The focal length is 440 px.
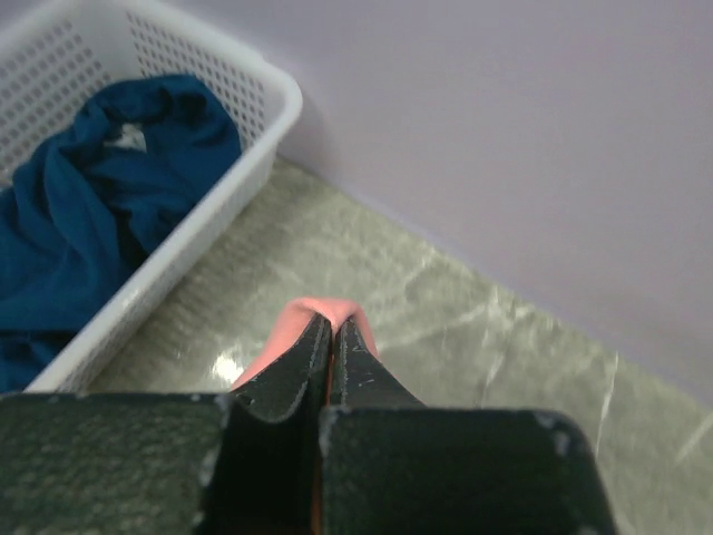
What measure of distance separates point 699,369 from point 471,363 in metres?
0.178

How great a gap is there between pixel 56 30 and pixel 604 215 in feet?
1.595

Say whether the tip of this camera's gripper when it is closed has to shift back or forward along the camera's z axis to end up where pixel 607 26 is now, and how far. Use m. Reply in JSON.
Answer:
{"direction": "forward", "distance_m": 0.049}

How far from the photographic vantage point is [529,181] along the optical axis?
0.983 feet

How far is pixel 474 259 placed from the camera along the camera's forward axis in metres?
0.410

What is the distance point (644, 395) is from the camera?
0.378 m

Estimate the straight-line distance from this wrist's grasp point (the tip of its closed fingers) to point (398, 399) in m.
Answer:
0.073

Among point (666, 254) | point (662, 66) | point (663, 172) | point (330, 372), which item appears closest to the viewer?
point (330, 372)

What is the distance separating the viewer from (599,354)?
390 mm

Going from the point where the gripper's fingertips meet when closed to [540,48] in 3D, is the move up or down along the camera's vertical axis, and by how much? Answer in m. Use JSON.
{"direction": "up", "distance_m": 0.133}

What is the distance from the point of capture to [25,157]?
16.30 inches

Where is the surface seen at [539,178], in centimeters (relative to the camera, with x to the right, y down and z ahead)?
(12.5, -6.2, 29.2)

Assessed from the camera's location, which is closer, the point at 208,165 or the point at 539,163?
the point at 539,163

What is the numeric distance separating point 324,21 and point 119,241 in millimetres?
222

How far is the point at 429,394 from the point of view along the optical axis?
14.64 inches

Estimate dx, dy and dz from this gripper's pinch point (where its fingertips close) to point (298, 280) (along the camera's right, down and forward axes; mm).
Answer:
(-47, -8, 257)

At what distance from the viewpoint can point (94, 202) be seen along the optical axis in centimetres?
32.2

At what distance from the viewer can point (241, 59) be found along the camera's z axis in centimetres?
36.9

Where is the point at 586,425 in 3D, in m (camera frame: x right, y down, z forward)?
(0.197, 0.131, 0.367)

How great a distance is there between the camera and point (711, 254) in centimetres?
26.0

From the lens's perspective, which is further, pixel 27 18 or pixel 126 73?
pixel 126 73

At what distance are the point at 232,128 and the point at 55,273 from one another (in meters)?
0.203

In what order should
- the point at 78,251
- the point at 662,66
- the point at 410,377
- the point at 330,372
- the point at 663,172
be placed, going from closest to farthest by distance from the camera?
1. the point at 330,372
2. the point at 662,66
3. the point at 663,172
4. the point at 78,251
5. the point at 410,377

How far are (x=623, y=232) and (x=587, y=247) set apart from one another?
0.032 metres

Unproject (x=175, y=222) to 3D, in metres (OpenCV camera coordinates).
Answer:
(-0.154, -0.041, 0.374)

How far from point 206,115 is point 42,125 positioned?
161mm

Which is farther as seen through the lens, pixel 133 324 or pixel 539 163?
pixel 133 324
